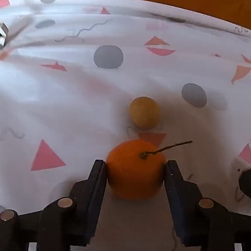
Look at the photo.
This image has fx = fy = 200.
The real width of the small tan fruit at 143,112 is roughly 3cm.
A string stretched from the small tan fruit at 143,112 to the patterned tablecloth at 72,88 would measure 7cm.
